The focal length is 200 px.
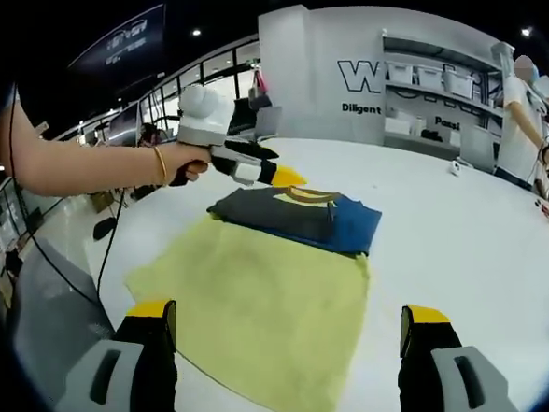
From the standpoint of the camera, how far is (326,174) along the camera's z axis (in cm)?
59.3

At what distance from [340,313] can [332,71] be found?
2812 millimetres

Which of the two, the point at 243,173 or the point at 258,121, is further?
the point at 258,121

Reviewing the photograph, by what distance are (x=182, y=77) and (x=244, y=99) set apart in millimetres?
2255

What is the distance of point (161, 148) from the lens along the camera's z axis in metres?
0.218

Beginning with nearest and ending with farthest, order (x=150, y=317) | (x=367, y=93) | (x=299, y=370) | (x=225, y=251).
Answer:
(x=150, y=317) → (x=299, y=370) → (x=225, y=251) → (x=367, y=93)

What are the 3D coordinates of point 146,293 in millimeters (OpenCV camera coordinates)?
(-209, 137, 244)

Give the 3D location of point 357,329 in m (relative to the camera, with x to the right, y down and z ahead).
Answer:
(0.093, 0.139, 0.177)

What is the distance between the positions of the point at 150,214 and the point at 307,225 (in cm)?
44.1

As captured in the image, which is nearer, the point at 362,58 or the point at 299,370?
the point at 299,370

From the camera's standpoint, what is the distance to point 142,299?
234 millimetres

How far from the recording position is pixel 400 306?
0.187 metres

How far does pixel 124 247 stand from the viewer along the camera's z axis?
1.185 ft

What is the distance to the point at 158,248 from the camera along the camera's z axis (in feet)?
1.145

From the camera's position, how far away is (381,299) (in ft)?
0.672

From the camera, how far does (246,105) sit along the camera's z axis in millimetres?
3174

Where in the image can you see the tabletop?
[460, 253]

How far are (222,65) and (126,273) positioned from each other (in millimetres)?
4308
